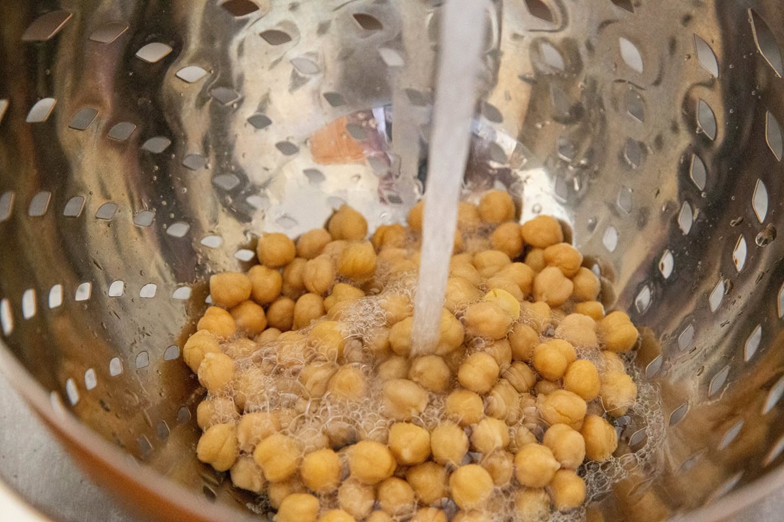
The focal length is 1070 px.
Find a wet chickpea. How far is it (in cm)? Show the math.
Pixel: (534, 466)
Edge pixels: (534, 487), (536, 444)
Span in pixels = √((536 − 534)² + (487 − 444)²) = 43 px
Physical span ≈ 1.1 cm
Distance from the camera = focal length × physical span ÷ span in pixels = 1070 × 1.1 ÷ 43 = 27.4 cm
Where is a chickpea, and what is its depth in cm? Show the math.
Pixel: (563, 408)
Edge pixels: (538, 404), (585, 413)
Span in pixels = √((585 − 538)² + (413 − 404)²) = 48 px
Physical span ≈ 1.2 cm
Distance from the camera = focal length × physical span ÷ span in pixels = 1070 × 1.2 ÷ 48 = 26.8 cm
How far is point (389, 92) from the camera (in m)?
0.33
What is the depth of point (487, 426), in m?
0.27
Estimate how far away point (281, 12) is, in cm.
30.2
